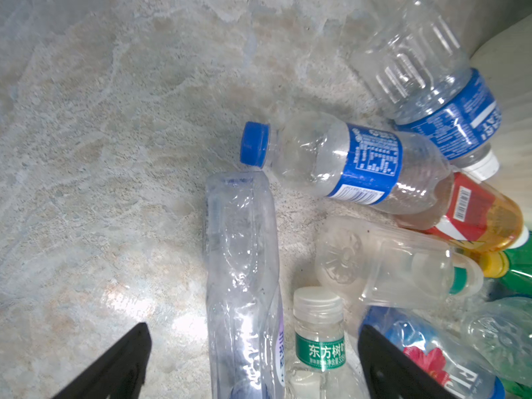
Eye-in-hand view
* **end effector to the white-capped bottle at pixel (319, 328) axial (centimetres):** 5.6
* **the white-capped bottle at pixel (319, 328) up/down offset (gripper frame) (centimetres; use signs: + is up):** -7.4
